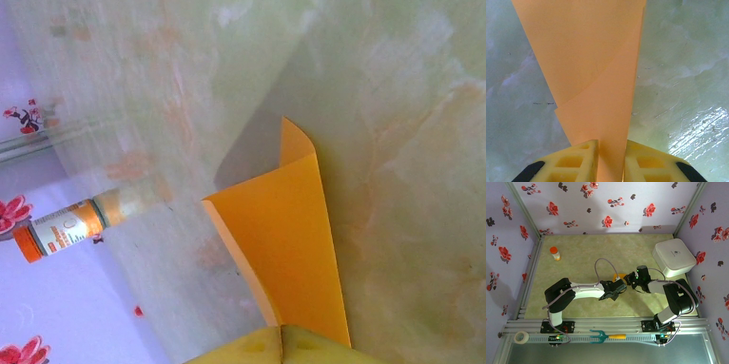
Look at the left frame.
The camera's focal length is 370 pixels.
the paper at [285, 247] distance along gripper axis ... 1.6 centimetres.
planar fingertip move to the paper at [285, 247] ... 0.1 centimetres right; 1.9 centimetres up.
